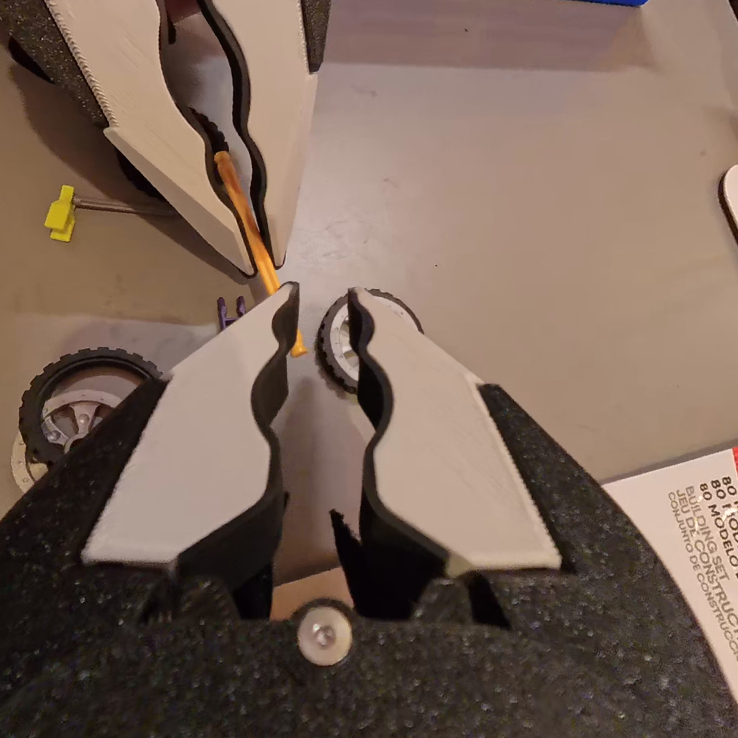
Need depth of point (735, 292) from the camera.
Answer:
27.2 cm.
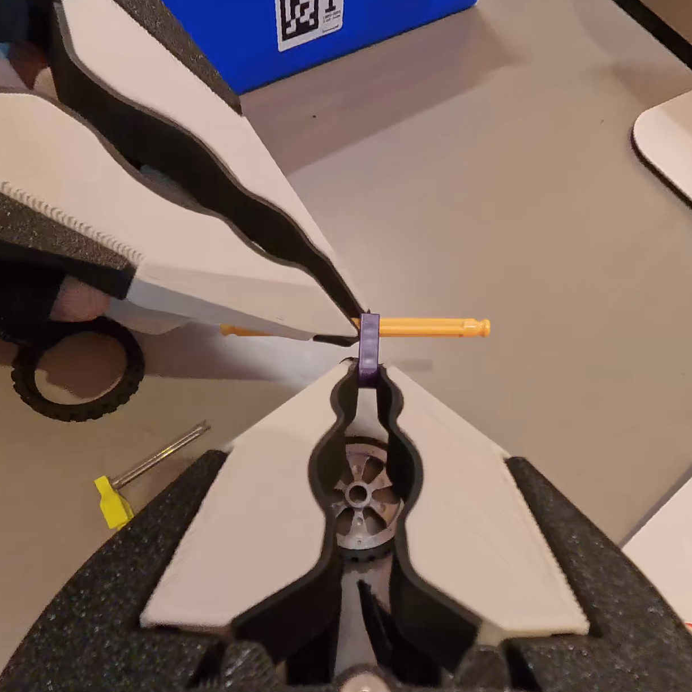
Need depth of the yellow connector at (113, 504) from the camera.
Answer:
15.1 cm.
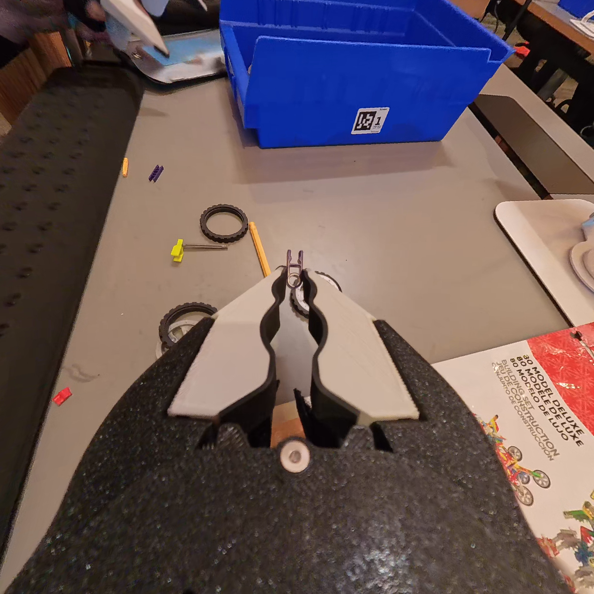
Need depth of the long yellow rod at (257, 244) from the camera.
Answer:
23.1 cm.
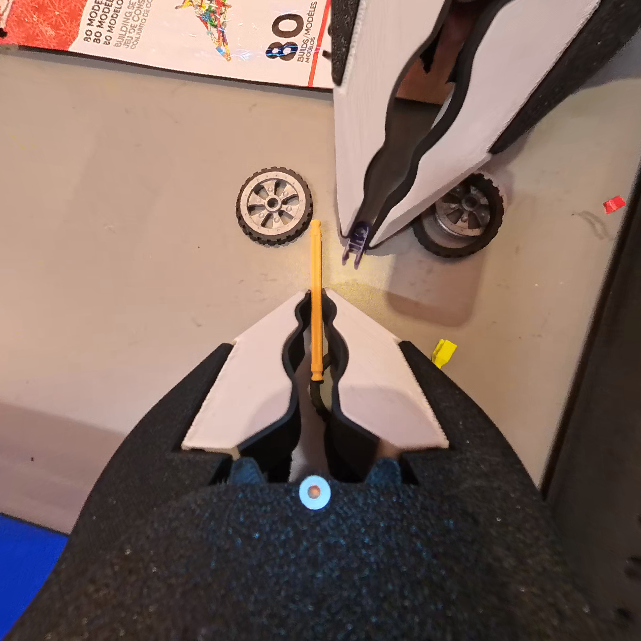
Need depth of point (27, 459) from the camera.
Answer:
15.7 cm.
